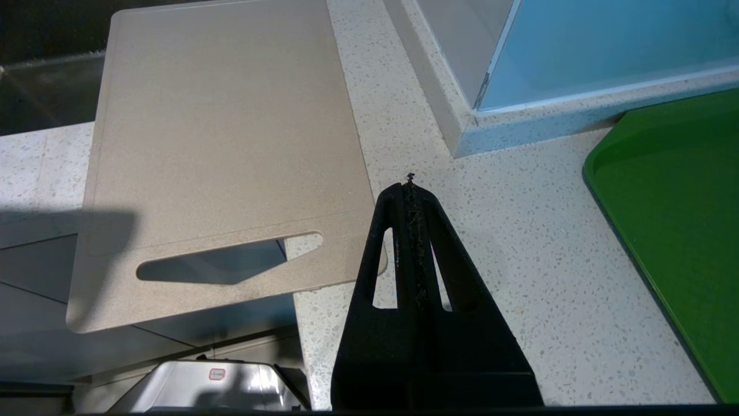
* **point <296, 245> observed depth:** 12.0 inches
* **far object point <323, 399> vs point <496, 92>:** point <496, 92>
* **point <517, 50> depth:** 10.8 inches
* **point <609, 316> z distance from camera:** 11.4 inches
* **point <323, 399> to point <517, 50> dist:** 11.4 inches
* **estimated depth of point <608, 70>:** 12.8 inches
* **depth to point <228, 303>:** 11.2 inches
